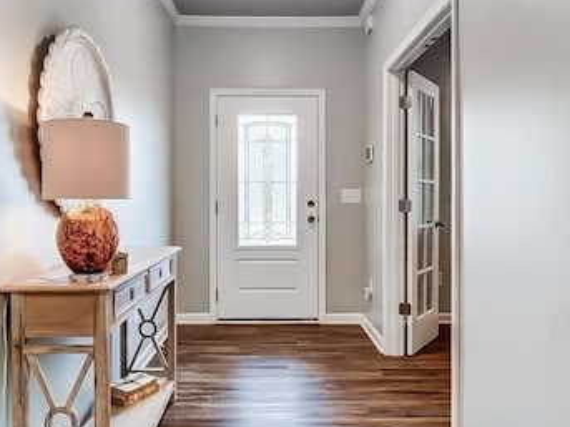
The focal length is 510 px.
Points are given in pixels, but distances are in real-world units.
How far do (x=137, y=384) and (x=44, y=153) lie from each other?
1.39 meters

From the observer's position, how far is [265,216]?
4457mm

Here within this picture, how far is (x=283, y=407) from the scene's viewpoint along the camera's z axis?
2.68 m

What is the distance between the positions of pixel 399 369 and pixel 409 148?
4.82 feet

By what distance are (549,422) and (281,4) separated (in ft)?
11.5

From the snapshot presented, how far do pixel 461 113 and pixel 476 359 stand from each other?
0.98 metres

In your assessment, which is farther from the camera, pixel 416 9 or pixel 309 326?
pixel 309 326

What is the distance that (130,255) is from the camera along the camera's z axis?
2400mm

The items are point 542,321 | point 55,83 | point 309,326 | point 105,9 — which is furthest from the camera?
point 309,326

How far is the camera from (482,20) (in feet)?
6.25

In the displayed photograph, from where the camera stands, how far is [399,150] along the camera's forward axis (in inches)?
139

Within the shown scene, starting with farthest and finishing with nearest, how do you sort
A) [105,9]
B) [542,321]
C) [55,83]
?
[105,9], [55,83], [542,321]

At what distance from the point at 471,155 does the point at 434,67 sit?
2.74m

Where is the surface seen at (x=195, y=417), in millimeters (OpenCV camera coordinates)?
(-445, 1009, 2558)

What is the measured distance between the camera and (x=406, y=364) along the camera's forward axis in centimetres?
340

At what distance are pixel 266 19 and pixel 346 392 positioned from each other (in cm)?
307

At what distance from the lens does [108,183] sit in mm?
1658

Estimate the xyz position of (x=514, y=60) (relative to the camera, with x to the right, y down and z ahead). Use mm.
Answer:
(747, -499, 1668)

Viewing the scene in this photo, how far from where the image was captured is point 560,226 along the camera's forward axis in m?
1.40

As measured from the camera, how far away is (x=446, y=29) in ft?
8.47

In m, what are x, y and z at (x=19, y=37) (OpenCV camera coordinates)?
(-0.88, -0.58, 1.68)

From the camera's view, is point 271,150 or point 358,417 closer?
point 358,417

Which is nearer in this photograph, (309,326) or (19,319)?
(19,319)
